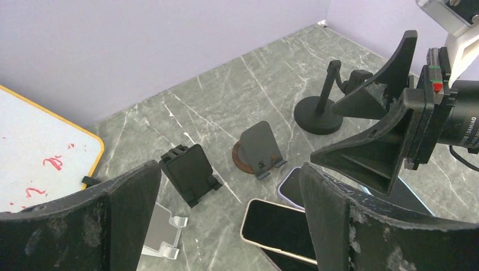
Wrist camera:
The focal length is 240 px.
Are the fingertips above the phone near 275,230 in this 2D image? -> Yes.
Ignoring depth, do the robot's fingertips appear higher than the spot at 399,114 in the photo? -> No.
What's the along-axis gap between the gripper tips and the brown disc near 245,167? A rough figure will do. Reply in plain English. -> 18 centimetres.
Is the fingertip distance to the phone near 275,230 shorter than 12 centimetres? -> no
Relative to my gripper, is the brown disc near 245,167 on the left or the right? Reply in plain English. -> Looks like right.
